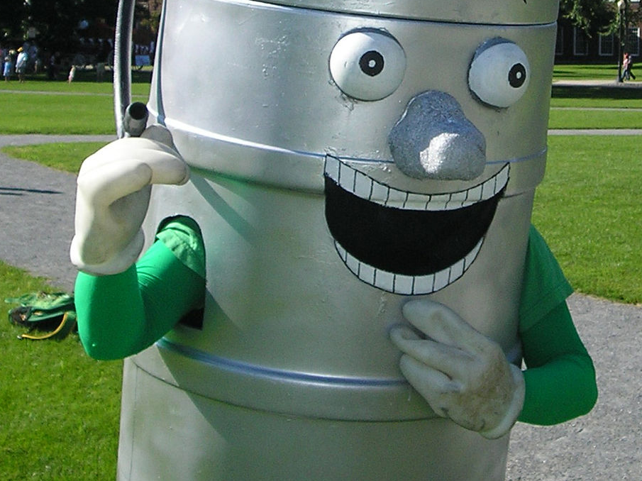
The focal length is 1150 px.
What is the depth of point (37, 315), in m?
6.176
